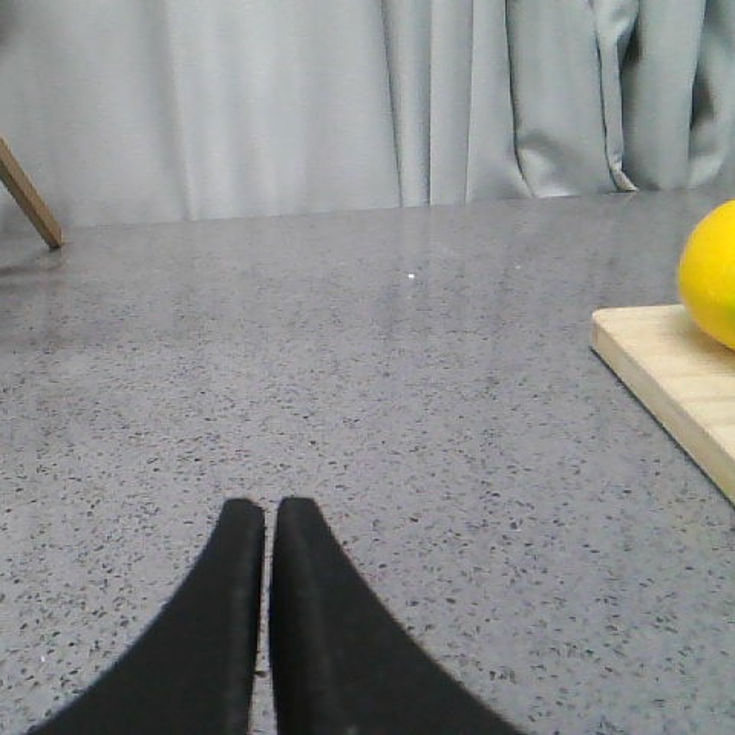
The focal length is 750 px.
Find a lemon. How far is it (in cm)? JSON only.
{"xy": [728, 276], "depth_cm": 29.8}
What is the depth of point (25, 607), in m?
0.240
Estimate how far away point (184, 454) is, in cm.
31.7
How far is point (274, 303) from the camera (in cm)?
47.9
